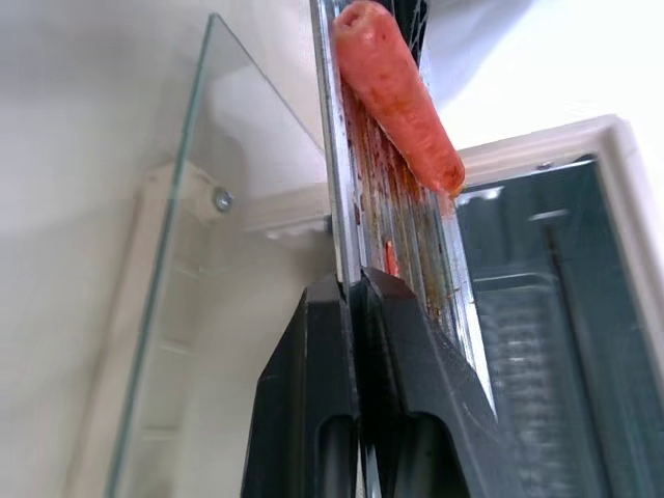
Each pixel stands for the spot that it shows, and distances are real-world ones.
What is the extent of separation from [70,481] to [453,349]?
0.137m

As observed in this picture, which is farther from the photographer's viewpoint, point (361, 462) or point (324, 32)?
point (324, 32)

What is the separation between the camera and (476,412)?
59 millimetres

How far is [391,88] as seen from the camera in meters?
0.114

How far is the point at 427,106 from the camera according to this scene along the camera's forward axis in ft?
0.441

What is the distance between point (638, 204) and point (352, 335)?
7.81 inches

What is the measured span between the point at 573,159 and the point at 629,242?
64mm

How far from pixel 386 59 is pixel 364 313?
66 millimetres

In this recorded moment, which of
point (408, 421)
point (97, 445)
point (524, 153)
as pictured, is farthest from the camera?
point (524, 153)

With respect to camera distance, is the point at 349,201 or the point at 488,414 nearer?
the point at 488,414

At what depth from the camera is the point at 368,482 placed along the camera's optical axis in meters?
0.068

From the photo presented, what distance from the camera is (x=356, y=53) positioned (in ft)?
0.327

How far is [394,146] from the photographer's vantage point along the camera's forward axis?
0.488ft

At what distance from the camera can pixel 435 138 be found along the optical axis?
0.150 m

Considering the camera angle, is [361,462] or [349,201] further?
[349,201]

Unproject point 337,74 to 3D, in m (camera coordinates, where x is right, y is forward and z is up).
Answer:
(0.003, 0.100, 0.043)

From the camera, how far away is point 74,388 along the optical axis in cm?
14.1

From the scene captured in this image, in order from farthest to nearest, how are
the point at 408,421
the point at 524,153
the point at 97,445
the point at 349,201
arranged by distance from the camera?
1. the point at 524,153
2. the point at 97,445
3. the point at 349,201
4. the point at 408,421

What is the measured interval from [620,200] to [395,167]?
136mm

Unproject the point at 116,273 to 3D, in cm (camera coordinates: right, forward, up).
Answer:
(-8.5, 16.6, -1.0)

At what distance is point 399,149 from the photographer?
0.485ft

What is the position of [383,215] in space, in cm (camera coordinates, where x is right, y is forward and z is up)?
(1.8, 13.4, 1.1)
